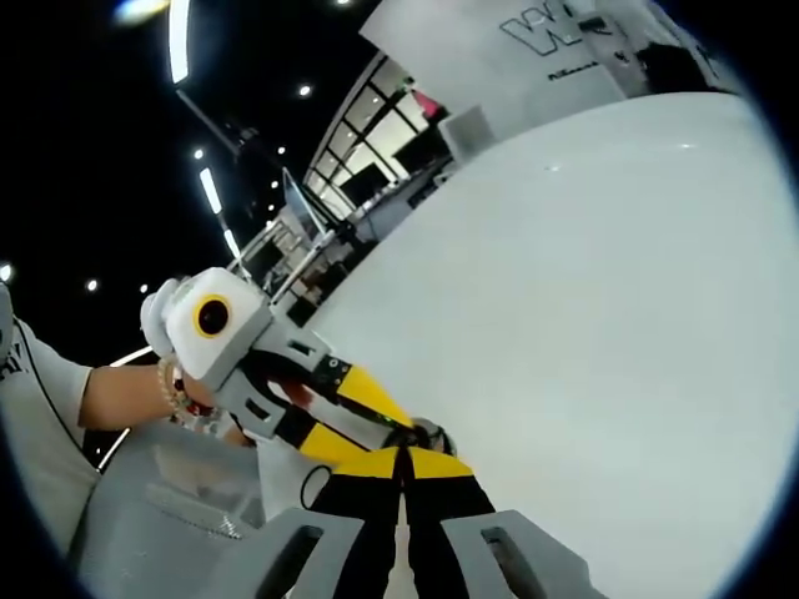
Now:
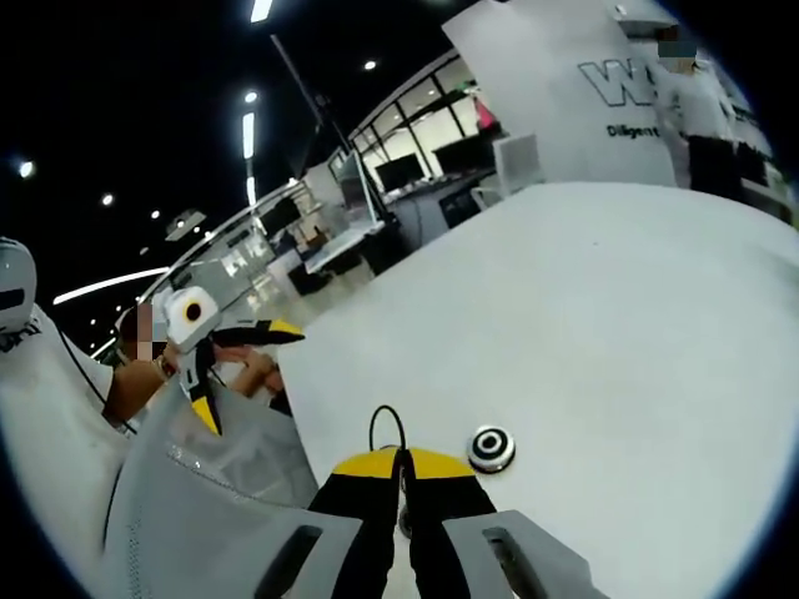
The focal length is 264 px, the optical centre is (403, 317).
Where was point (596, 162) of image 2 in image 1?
[548, 113]
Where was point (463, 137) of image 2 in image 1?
[417, 134]
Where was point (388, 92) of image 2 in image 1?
[334, 112]
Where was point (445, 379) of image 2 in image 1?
[381, 370]
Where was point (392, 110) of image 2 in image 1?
[343, 128]
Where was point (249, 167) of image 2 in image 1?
[222, 221]
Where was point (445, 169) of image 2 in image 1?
[408, 169]
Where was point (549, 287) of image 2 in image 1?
[500, 226]
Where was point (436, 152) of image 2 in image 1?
[395, 156]
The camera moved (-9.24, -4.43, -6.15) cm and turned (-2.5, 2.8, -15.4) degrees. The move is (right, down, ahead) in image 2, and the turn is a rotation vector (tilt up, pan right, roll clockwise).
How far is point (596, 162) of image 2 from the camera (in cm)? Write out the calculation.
Same point in image 1: (548, 113)
Lens distortion: too large to triangulate
Depth ~ 129.6 cm
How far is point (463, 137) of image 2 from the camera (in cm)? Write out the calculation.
Same point in image 1: (417, 134)
Lens distortion: too large to triangulate
Depth ~ 279.1 cm
